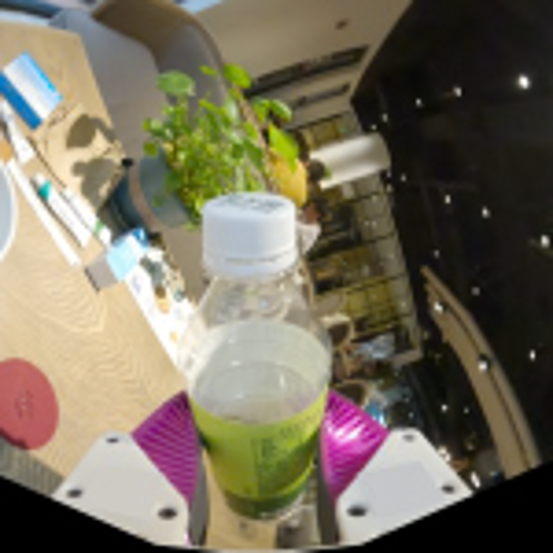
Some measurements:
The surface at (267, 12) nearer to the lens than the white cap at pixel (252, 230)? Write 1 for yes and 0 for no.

0

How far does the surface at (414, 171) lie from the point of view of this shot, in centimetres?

444.6 cm

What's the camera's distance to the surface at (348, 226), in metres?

6.170 m

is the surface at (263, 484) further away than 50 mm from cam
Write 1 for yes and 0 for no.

1

